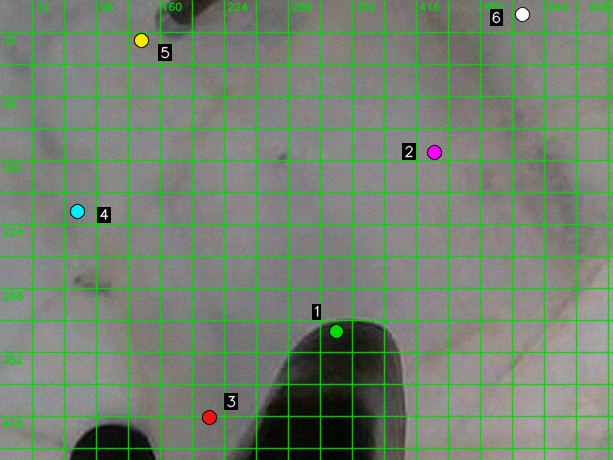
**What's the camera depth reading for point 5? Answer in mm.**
~761 millimetres

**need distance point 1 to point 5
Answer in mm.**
~702 millimetres

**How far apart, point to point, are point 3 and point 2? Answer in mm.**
~265 millimetres

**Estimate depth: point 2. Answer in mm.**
~682 millimetres

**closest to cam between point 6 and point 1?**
point 1

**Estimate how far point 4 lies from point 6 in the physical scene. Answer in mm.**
~386 millimetres

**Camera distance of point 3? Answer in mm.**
~674 millimetres

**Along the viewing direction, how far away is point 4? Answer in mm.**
~736 millimetres

